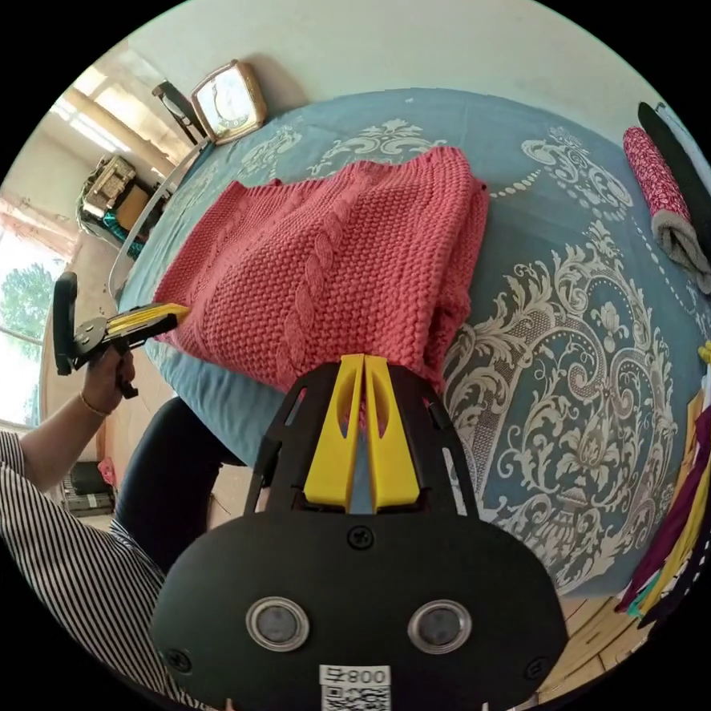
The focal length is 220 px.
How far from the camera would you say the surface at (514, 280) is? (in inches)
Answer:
roughly 7 in
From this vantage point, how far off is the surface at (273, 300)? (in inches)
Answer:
roughly 7 in
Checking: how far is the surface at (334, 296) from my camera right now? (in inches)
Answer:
roughly 7 in
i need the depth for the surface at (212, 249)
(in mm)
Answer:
roughly 323 mm
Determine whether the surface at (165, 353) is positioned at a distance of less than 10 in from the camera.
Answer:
no
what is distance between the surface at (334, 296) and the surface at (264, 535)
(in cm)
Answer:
roughly 17 cm
